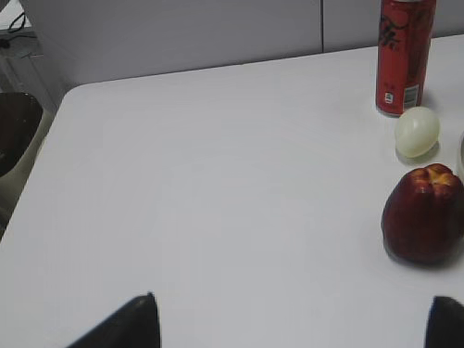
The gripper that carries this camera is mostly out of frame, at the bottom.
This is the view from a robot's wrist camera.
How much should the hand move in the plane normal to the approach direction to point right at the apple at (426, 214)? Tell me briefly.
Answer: It's 11.1 centimetres to the right and 5.9 centimetres down.
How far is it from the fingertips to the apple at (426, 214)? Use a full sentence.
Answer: The gap from the gripper tips to the apple at (426, 214) is around 27.2 centimetres.
